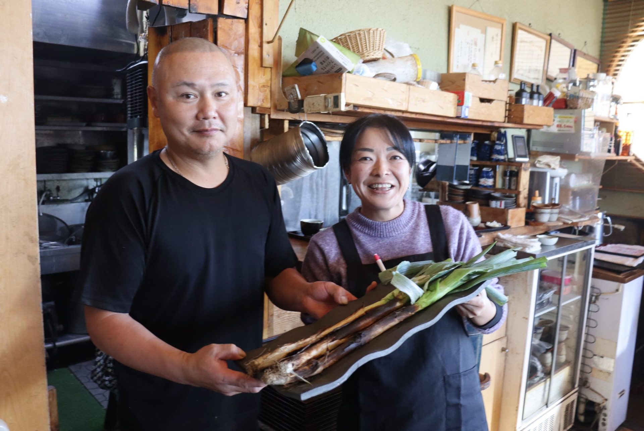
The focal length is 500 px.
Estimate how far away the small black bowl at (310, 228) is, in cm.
279.9
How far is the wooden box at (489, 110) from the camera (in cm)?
353.1
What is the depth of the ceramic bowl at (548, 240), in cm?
320.0
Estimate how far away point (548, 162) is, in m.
4.39
